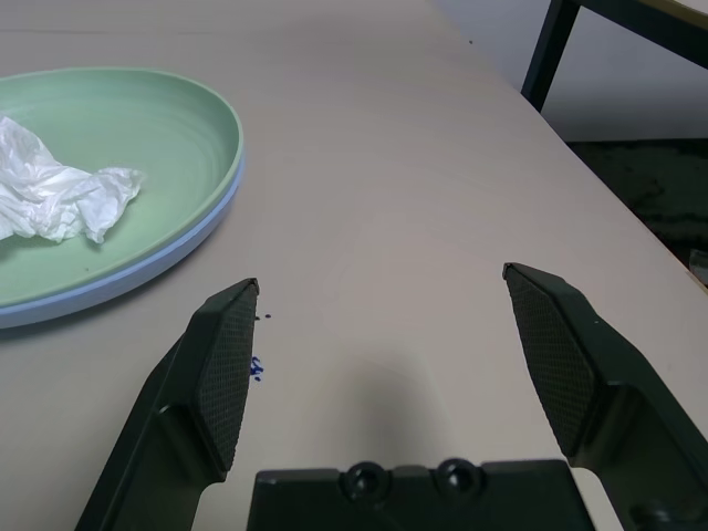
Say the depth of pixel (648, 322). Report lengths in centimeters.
about 21.0 centimeters
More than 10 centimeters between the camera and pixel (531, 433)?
yep
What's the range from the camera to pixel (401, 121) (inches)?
about 13.2 inches
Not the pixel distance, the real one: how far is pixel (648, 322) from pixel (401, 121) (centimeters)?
about 21.5 centimeters
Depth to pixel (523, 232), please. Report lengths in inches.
about 9.9 inches
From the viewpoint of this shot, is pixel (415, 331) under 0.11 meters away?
nope
